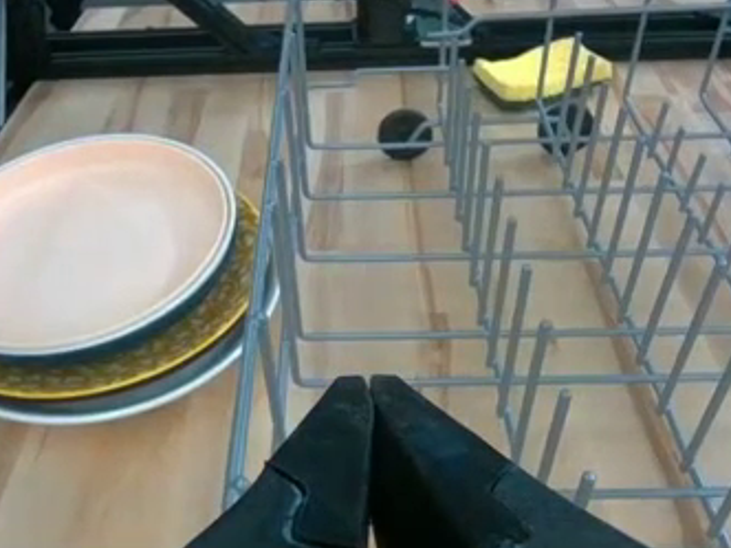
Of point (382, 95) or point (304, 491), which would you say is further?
point (382, 95)

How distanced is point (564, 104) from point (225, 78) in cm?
32.8

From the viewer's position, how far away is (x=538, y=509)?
0.067 meters

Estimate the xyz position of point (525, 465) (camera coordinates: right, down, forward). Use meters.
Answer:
(0.082, 0.099, 0.376)

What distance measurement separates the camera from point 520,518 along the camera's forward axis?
0.065 m

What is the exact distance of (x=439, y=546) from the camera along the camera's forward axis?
68 millimetres

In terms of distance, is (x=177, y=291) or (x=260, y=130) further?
(x=260, y=130)

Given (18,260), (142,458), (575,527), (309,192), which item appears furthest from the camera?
(309,192)

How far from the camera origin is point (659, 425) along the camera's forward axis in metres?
0.395

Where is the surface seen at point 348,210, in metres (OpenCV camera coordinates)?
(-0.014, -0.048, 0.546)

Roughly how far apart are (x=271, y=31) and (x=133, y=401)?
47.5cm

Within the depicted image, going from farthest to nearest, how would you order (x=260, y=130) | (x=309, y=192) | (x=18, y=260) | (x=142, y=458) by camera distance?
(x=260, y=130)
(x=309, y=192)
(x=18, y=260)
(x=142, y=458)

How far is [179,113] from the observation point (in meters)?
0.662

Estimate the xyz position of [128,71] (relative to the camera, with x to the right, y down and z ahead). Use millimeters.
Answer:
(-242, -206, 719)

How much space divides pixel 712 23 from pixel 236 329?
0.615 metres

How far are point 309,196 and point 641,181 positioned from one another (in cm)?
25.8

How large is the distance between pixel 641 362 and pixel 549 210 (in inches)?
6.15

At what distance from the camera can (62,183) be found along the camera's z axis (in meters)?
0.479

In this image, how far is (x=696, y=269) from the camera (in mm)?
490

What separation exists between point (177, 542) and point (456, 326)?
20.9 centimetres

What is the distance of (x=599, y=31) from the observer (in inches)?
29.45

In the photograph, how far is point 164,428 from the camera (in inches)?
15.44

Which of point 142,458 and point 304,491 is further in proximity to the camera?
point 142,458
